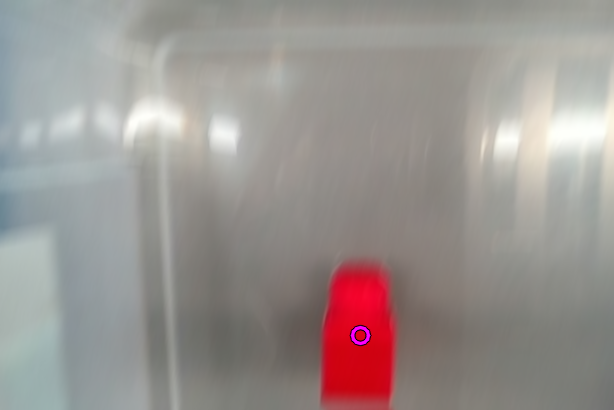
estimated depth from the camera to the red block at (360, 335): 9 inches
